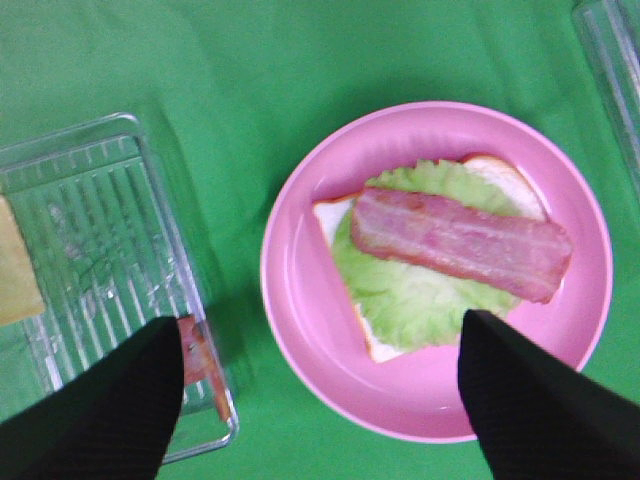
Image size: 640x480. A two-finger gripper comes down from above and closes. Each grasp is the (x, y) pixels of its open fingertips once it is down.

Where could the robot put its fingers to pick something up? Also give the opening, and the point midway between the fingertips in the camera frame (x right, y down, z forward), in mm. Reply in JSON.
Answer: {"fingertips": [[216, 319], [231, 461]], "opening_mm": 90, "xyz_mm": [-59, 108, 311]}

